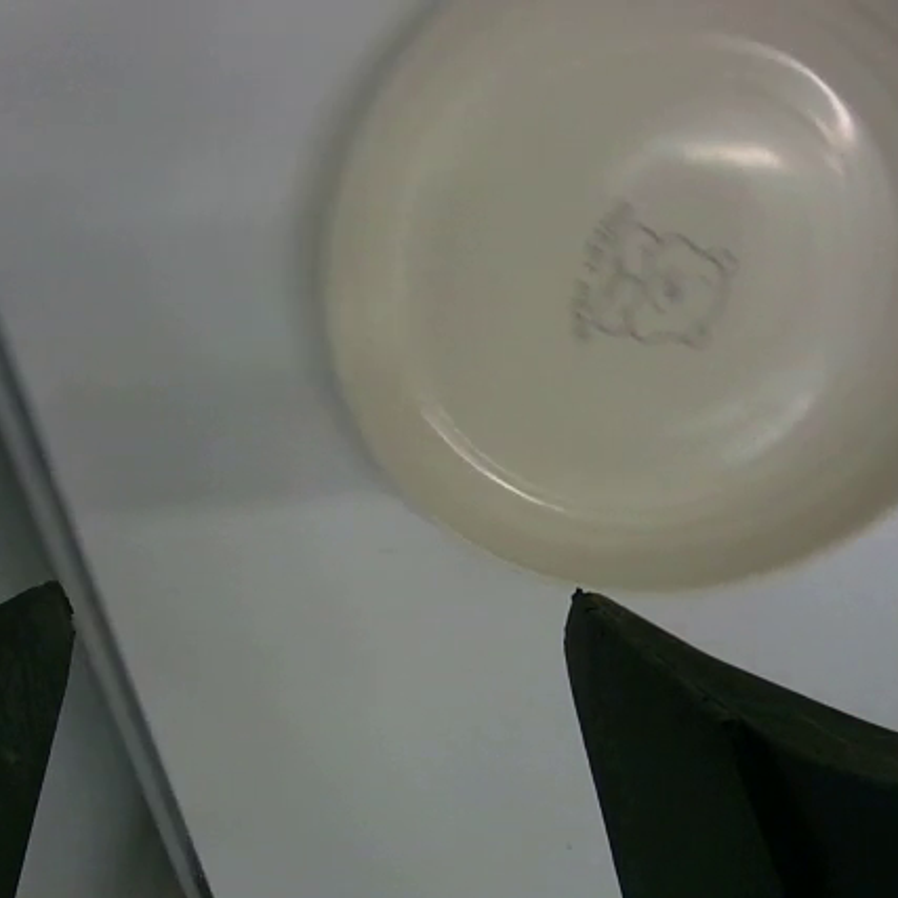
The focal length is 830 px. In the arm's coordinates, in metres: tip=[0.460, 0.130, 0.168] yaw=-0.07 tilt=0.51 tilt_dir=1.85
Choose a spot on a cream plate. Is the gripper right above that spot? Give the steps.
Cream plate: pixel (678, 261)
Going straight down, the gripper lands at: (417, 399)
Gap right in the image ≈ 0.079 m
Gap up in the image ≈ 0.046 m
Image right, in the arm's axes = (cos(yaw), sin(yaw)) = (cos(-0.07), sin(-0.07)) = (0.998, -0.070)
Image up, in the arm's axes = (-sin(yaw), cos(yaw)) = (0.070, 0.998)
Move = gap right · image right + gap up · image up = 0.079 · (0.998, -0.070) + 0.046 · (0.070, 0.998) = (0.082, 0.040) m
New position = tip + move = (0.460, 0.130) + (0.082, 0.040) = (0.542, 0.170) m
Length of the move = √(0.082² + 0.040²) = 0.091 m
Lined up (within 0.02 m)? 0.091 ≥ 0.02, so no
